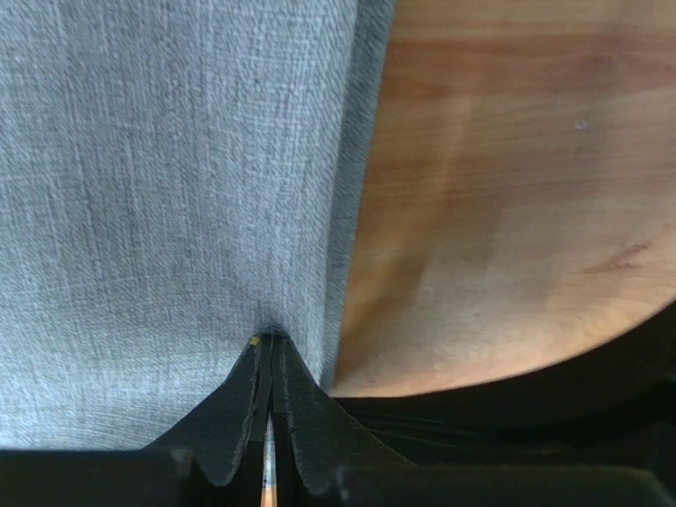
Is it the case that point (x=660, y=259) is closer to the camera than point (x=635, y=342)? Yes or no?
No

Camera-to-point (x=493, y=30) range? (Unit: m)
0.128 m

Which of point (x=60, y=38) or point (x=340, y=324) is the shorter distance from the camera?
Point (x=60, y=38)

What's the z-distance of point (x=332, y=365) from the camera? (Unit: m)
0.176 m

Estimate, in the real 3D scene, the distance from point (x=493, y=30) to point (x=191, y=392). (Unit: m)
0.120 m

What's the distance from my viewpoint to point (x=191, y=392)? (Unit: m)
0.156 m

